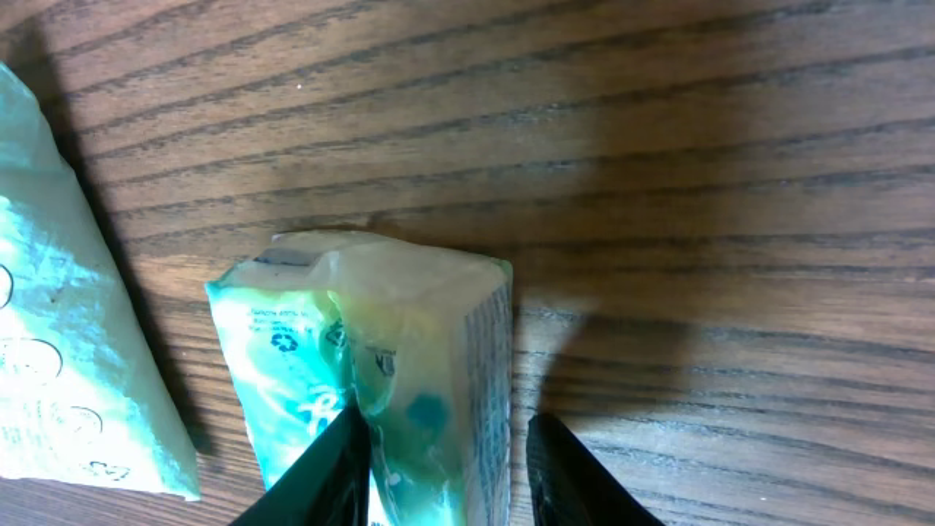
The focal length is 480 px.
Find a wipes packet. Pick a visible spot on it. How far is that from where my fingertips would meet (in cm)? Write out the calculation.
Where the fingertips would meet: pixel (462, 435), depth ≈ 9.5 cm
Wipes packet: pixel (361, 316), depth ≈ 7.3 cm
Forward = object depth - fingertip depth = 7.3 - 9.5 = -2.2 cm
Right of the fingertips ≈ -1.5 cm
Down from the fingertips ≈ -2.6 cm
Distance = sqrt(forward^2 + right^2 + down^2) = sqrt((-2.2)^2 + (-1.5)^2 + (-2.6)^2) = 3.7 cm
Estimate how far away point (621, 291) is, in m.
0.083
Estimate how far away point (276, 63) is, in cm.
8.5
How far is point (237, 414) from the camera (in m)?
0.131
